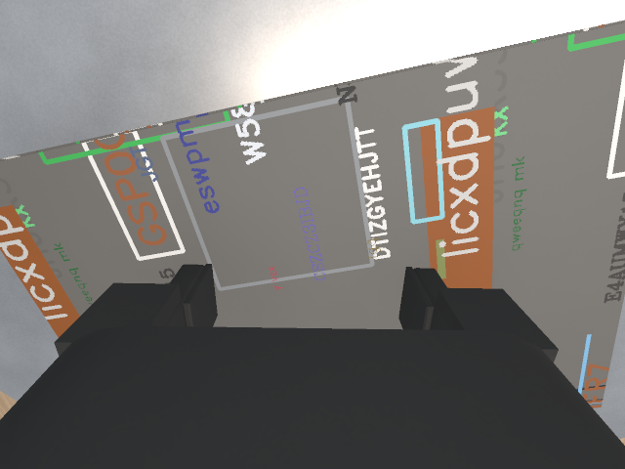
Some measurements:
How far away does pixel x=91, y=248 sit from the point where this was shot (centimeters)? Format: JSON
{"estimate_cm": 12.9}

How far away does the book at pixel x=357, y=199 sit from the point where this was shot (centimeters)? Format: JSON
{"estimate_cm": 11.7}

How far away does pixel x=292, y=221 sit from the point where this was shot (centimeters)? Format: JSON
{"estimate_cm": 12.2}

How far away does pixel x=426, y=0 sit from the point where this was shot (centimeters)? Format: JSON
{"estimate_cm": 10.9}

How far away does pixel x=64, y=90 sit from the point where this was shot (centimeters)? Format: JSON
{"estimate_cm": 12.4}

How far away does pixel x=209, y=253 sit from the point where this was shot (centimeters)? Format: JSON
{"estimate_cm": 12.8}

